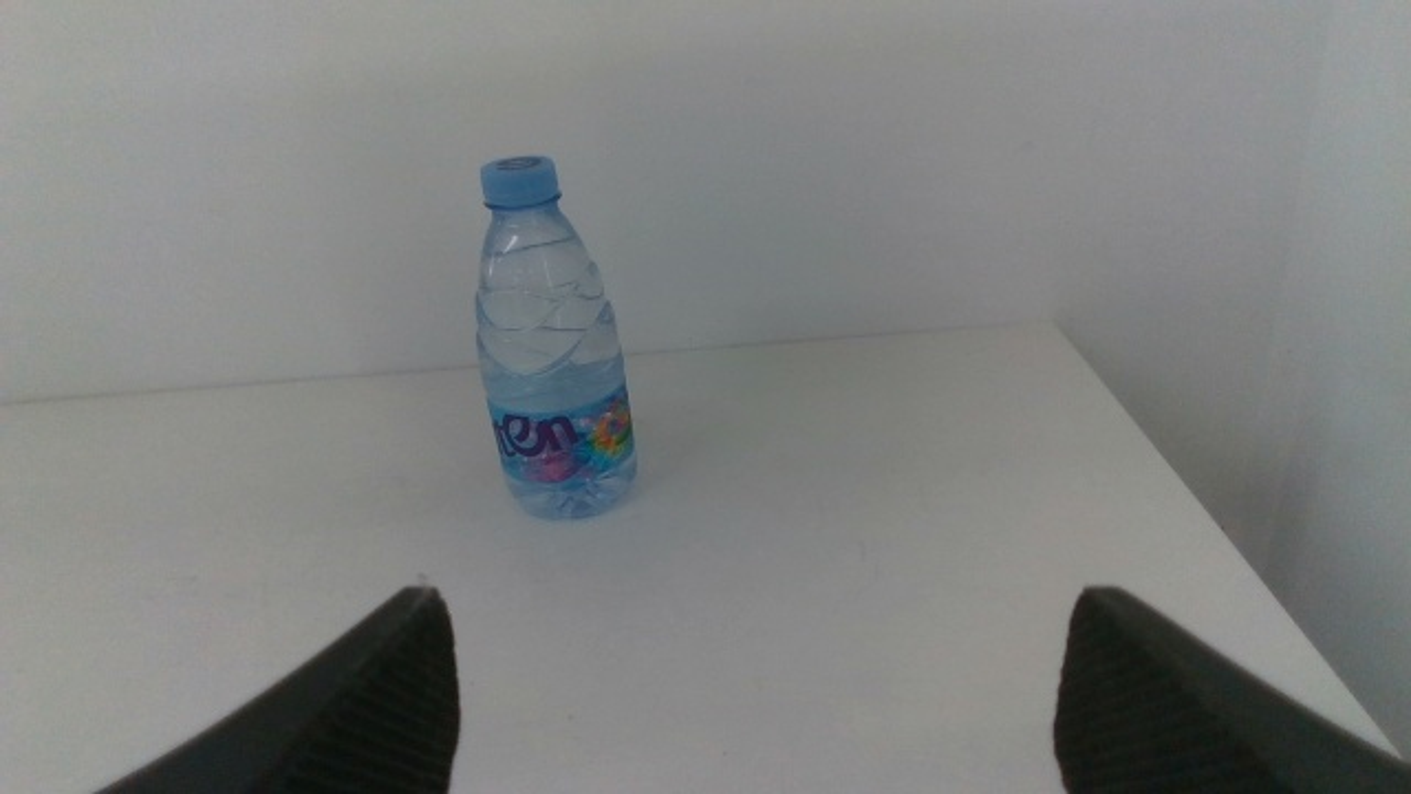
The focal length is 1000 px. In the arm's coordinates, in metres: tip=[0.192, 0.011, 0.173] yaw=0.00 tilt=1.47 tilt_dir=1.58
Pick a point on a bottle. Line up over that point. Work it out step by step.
Bottle: pixel (545, 334)
Going straight down, the gripper lands: below the image
Offset right in the image ~ -0.084 m
Offset up in the image ~ 0.314 m
Image right, in the arm's axes = (cos(yaw), sin(yaw)) = (cos(0.00), sin(0.00)) = (1.000, 0.000)
Image up, in the arm's axes = (-sin(yaw), cos(yaw)) = (0.000, 1.000)
Move = offset right * image right + offset up * image up = -0.084 * (1.000, 0.000) + 0.314 * (0.000, 1.000) = (-0.084, 0.314) m
New position = tip + move = (0.192, 0.011) + (-0.084, 0.314) = (0.108, 0.325) m
Distance to move = sqrt((-0.084)**2 + 0.314**2) = 0.325 m
Lined up before the move (within 0.02 m)? 0.325 >= 0.02, so no
